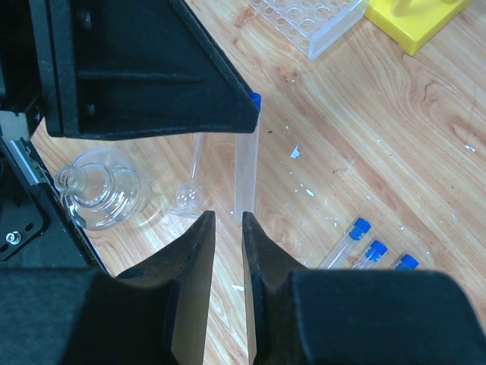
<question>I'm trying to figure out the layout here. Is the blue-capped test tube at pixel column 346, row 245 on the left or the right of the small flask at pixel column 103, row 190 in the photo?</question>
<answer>Right.</answer>
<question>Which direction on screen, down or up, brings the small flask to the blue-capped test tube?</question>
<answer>Down.</answer>
